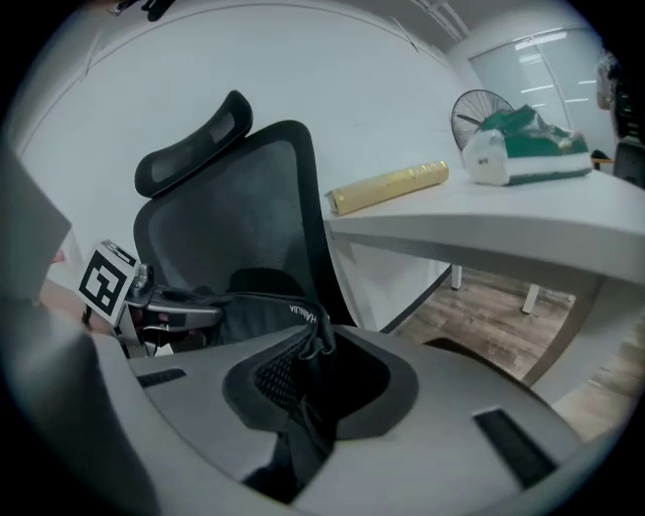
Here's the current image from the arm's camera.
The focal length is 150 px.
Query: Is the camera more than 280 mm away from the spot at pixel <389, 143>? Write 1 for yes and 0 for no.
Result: 1
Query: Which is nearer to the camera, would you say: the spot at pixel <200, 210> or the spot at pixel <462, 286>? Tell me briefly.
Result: The spot at pixel <200, 210> is closest.
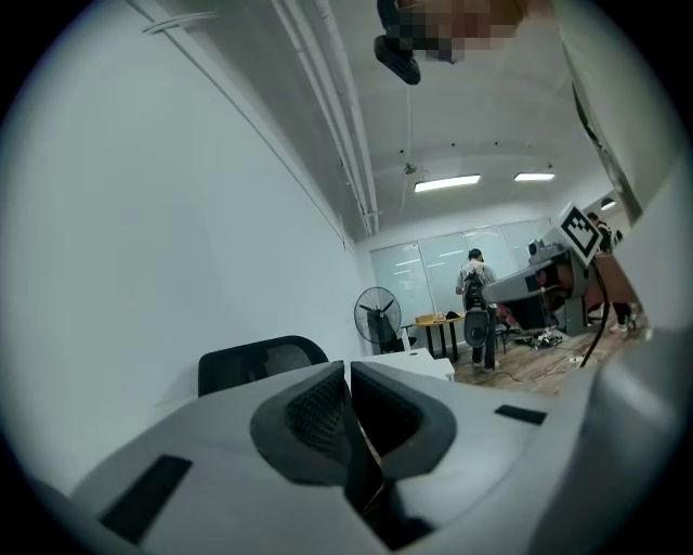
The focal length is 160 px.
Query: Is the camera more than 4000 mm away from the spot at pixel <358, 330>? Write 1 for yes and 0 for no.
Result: 0
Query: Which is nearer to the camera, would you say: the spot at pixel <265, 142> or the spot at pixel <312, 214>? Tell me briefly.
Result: The spot at pixel <265, 142> is closest.
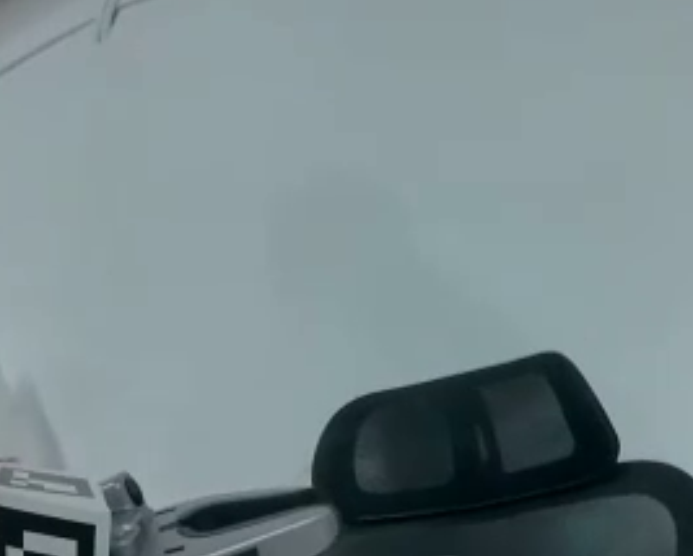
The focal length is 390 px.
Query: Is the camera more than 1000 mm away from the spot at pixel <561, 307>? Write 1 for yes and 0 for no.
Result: 0
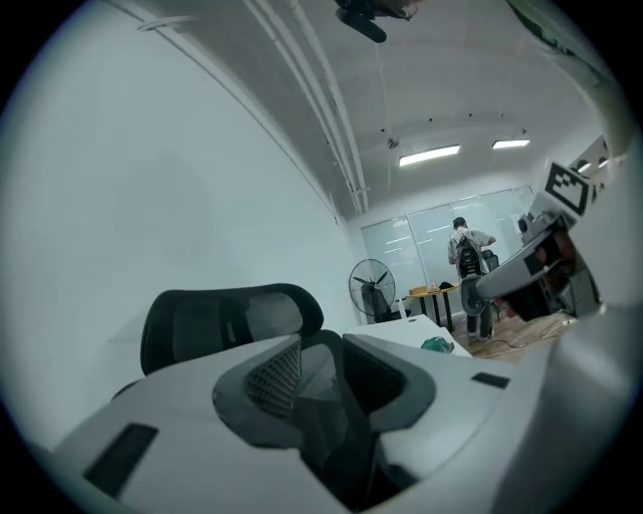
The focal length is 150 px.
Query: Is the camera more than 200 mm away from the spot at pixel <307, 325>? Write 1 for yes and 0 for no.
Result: 1
